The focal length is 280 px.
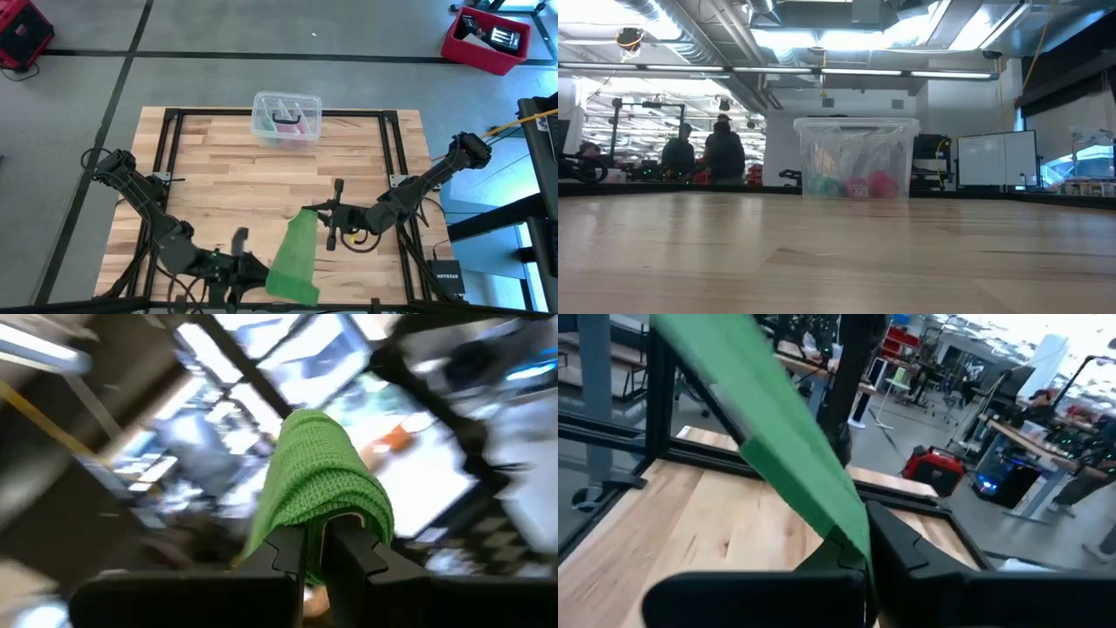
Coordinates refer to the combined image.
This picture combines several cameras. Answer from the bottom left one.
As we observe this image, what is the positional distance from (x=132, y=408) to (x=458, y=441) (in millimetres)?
3255

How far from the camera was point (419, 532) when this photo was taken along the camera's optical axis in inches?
24.94

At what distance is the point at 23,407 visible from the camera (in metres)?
2.960

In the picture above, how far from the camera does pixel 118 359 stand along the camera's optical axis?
2.944 m

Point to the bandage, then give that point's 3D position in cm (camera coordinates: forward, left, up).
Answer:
(325, 502), at (9.1, -1.4, -0.9)

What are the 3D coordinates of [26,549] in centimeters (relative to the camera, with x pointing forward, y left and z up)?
(312.7, 285.9, -85.3)

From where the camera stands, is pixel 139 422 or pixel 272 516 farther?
pixel 139 422

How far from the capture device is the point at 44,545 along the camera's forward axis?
3140 millimetres

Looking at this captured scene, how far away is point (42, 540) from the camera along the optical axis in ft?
10.286

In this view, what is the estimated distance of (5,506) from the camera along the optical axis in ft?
10.048

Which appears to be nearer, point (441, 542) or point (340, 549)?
point (340, 549)

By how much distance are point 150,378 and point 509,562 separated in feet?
10.848

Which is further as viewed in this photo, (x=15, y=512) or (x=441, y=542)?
(x=15, y=512)

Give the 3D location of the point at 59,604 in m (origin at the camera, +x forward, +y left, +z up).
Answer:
(3.182, 2.543, -1.486)

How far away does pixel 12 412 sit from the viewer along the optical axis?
119.00 inches

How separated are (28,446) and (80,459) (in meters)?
0.566

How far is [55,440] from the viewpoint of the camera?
10.093 ft

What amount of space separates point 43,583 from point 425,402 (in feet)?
13.799
